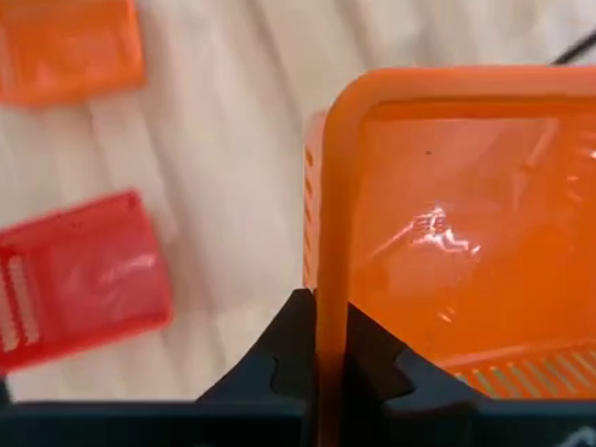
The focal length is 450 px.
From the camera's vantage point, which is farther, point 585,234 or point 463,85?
point 585,234

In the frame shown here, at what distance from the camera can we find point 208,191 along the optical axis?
0.41 meters

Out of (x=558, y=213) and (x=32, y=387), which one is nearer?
(x=558, y=213)

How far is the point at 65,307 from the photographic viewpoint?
1.300 feet

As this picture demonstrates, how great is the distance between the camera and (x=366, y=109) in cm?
7.5

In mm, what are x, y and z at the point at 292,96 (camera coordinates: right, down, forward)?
(-6, -117, 415)

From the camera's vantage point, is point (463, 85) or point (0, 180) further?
point (0, 180)

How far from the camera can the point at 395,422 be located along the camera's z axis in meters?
0.05

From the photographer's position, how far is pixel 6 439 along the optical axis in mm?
34

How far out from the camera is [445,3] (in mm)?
424

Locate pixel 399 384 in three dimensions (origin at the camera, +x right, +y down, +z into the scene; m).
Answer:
(0.014, 0.022, 0.062)

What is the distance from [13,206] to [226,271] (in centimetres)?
21.2

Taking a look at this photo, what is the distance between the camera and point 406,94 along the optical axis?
76mm

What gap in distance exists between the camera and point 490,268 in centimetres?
18.2

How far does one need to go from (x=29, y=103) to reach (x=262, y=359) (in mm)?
422

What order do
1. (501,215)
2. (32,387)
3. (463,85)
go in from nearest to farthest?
(463,85) → (501,215) → (32,387)

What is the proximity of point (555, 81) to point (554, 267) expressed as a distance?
0.423 ft

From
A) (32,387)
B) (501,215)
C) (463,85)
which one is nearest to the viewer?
(463,85)

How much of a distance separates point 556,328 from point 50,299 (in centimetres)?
39.4

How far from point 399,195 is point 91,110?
13.77 inches

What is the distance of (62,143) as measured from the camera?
1.348 ft

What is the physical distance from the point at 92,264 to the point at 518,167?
358mm

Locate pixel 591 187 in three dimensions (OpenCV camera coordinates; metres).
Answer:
(0.117, -0.014, 0.182)
